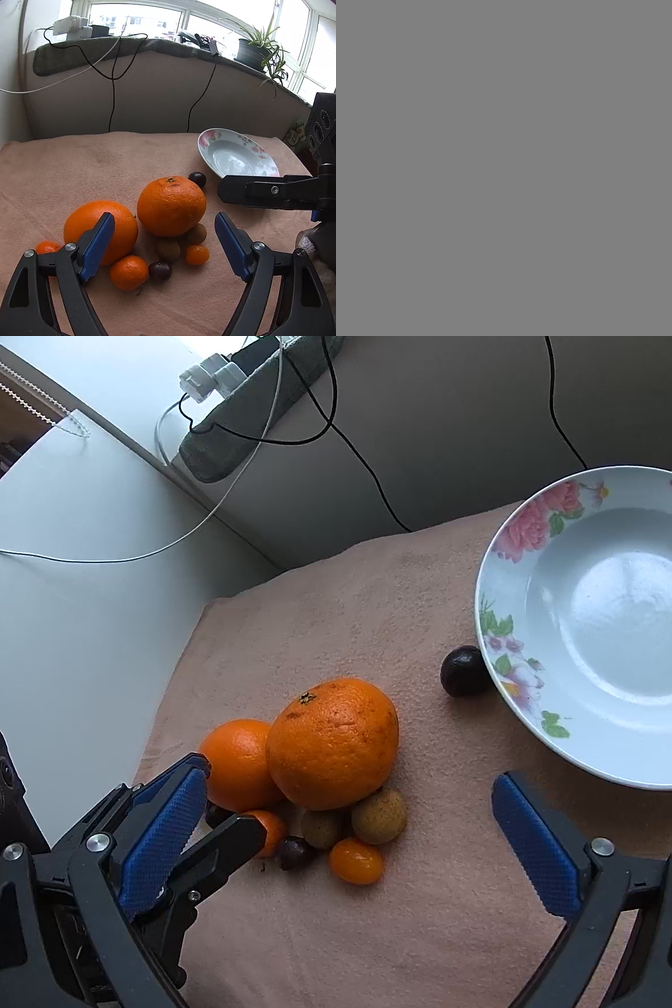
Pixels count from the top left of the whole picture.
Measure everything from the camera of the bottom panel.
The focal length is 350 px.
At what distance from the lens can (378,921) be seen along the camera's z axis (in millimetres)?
143

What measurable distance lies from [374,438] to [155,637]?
1.213ft

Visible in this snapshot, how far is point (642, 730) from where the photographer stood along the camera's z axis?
0.098 m

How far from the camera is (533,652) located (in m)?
0.143

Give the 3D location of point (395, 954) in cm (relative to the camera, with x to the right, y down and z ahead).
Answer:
(2.8, 13.9, 12.7)

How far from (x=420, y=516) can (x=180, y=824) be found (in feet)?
1.389

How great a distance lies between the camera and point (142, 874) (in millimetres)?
63

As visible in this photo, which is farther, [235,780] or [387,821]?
[235,780]

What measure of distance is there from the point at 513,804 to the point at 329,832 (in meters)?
0.116

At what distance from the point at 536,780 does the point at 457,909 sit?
70 millimetres

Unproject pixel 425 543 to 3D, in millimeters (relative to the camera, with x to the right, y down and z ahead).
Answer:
(70, -101, 253)

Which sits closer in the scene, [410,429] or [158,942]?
[158,942]

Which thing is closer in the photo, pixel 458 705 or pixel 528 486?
pixel 458 705

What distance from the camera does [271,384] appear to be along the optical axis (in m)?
0.280

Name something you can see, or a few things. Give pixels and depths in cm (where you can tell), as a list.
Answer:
- white cabinet [33, 597]
- kumquat [355, 860]: 15.4 cm
- empty floral plate [512, 536]: 16.6 cm

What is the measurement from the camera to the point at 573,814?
0.115m

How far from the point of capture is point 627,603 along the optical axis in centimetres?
13.0

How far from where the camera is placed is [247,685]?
32.2 cm
